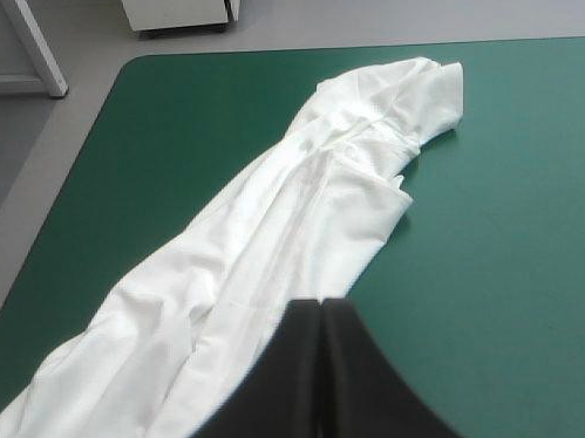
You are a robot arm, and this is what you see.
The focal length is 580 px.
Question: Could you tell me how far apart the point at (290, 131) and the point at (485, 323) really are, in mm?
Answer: 269 millimetres.

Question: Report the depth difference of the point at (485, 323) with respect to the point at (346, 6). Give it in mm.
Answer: -1710 millimetres.

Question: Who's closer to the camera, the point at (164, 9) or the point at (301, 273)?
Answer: The point at (301, 273).

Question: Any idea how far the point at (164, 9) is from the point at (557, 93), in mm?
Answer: 1836 millimetres.

